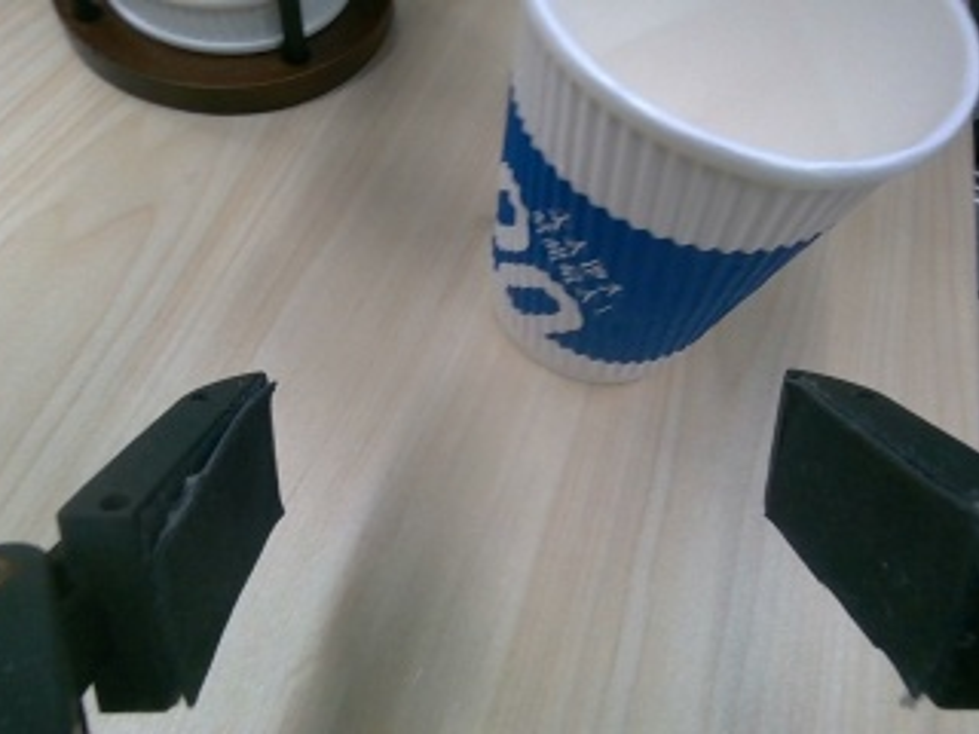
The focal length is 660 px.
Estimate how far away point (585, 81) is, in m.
0.09
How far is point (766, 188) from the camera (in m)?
0.09
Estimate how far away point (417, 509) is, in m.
0.15
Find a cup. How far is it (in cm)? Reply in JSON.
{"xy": [647, 142], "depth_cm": 9.3}
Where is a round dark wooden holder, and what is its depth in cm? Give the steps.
Location: (200, 84)
Opposite edges: (81, 56), (371, 56)
Apparent size = 371 - 81 = 290 px
Real size ~ 8.5 cm
Distance = focal length * real size / apparent size = 660 * 8.5 / 290 = 19.3 cm
